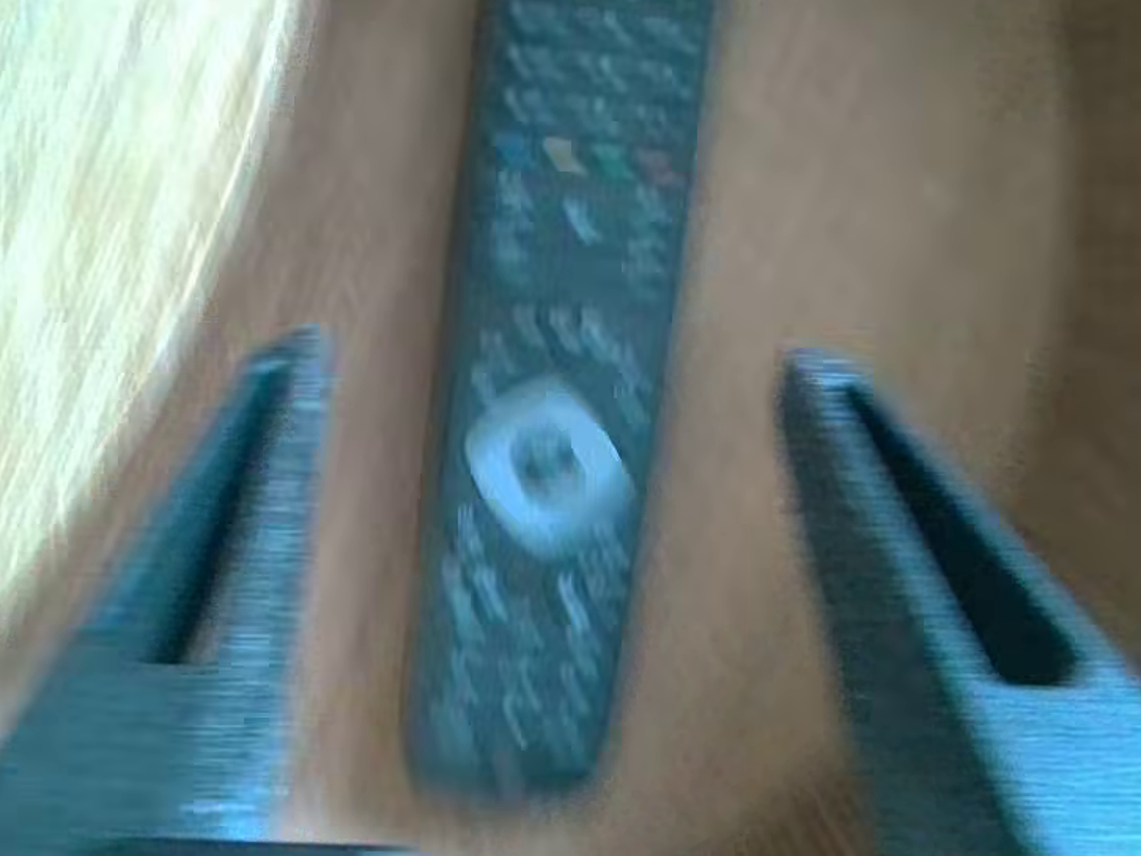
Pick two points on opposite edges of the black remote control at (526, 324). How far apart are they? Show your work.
Real span ≈ 4.6 cm
Endpoints: (446, 315), (671, 342)
Apparent span = √((671 - 446)² + (342 - 315)²) = 227 px
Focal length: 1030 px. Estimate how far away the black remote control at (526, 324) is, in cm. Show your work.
Depth = focal length × real span / apparent span = 1030 × 4.6 / 227 = 20.9 cm
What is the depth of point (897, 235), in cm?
23.2
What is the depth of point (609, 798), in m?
0.24
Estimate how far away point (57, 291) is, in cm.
12.4
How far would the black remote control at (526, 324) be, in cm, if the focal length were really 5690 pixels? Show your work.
Depth = focal length × real span / apparent span = 5690 × 4.6 / 227 = 115.3 cm
